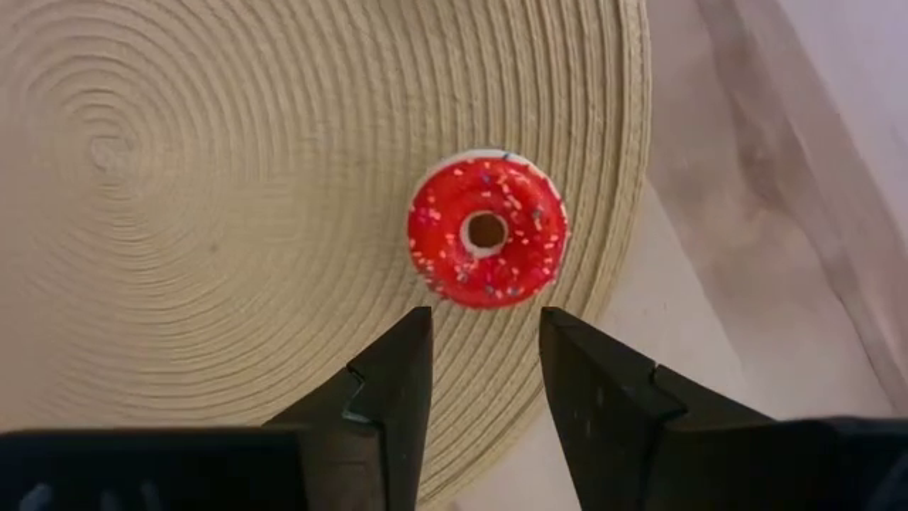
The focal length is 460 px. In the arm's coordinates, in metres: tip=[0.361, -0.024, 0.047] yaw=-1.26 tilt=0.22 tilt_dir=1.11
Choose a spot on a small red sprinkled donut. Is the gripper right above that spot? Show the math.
Small red sprinkled donut: pixel (487, 222)
Going straight down, the gripper lands at: (503, 295)
Offset right in the picture ≈ -0.005 m
Offset up in the picture ≈ 0.021 m
Picture right, in the arm's axes = (cos(yaw), sin(yaw)) = (cos(-1.26), sin(-1.26)) = (0.306, -0.952)
Picture up, in the arm's axes = (-sin(yaw), cos(yaw)) = (0.952, 0.306)
Move = offset right · picture right + offset up · picture up = -0.005 · (0.306, -0.952) + 0.021 · (0.952, 0.306) = (0.018, 0.011) m
Goal = tip + move = (0.361, -0.024) + (0.018, 0.011) = (0.379, -0.013) m
Distance to move = √(0.018² + 0.011²) = 0.021 m
Lined up (within 0.02 m)? 0.021 ≥ 0.02, so no
